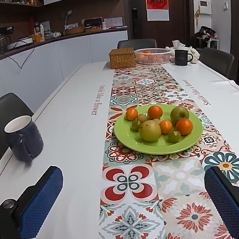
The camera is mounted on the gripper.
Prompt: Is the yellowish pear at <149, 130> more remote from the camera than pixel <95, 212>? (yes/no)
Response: yes

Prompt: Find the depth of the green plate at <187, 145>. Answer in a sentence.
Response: The camera is 33.8 cm from the green plate at <187, 145>.

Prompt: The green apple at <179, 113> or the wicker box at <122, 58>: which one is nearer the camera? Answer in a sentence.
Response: The green apple is nearer.

